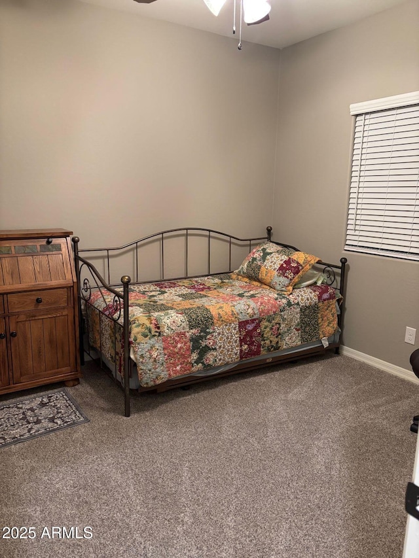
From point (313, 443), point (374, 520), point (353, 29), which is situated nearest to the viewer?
point (374, 520)

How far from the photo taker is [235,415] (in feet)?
8.26

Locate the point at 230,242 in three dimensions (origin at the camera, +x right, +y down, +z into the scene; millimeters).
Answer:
(191, -330, 3912)

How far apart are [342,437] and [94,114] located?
264cm

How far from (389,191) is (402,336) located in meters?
1.05

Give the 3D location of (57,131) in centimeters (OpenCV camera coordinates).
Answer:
(-103, -101, 296)

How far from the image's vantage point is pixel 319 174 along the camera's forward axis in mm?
3607

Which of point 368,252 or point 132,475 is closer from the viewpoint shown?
point 132,475

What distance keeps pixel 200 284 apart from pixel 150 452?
1542 mm

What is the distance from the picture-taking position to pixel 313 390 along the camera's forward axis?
285cm

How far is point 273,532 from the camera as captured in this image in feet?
5.48

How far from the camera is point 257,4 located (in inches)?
89.4

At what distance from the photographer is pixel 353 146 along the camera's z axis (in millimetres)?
3322

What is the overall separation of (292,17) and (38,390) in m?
3.10

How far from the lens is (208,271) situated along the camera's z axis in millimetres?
3848

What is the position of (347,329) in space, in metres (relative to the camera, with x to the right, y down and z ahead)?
(1.11, 0.41, 3.51)

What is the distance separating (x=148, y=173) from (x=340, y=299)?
70.8 inches

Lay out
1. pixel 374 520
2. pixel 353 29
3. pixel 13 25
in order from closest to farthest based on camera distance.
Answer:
pixel 374 520 → pixel 13 25 → pixel 353 29

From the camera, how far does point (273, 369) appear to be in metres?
3.19

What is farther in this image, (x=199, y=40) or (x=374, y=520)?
(x=199, y=40)

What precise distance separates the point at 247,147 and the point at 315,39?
3.23ft

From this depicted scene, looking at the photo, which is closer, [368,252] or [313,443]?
[313,443]

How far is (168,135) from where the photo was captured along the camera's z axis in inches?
135
